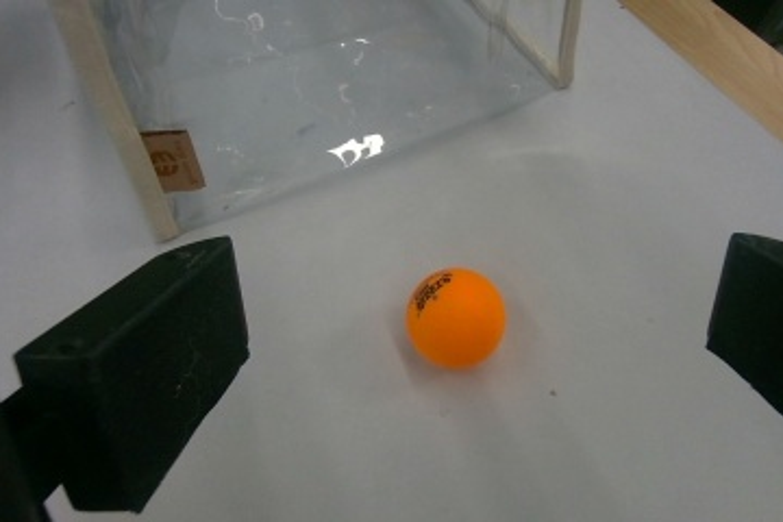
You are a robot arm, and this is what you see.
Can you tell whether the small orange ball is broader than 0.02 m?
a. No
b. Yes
b.

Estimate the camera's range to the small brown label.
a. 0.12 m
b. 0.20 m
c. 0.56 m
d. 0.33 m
b.

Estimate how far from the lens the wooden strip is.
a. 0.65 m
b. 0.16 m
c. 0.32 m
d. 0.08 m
c.

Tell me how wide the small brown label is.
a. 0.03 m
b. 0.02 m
b.

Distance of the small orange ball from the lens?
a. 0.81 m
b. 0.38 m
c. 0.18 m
c.

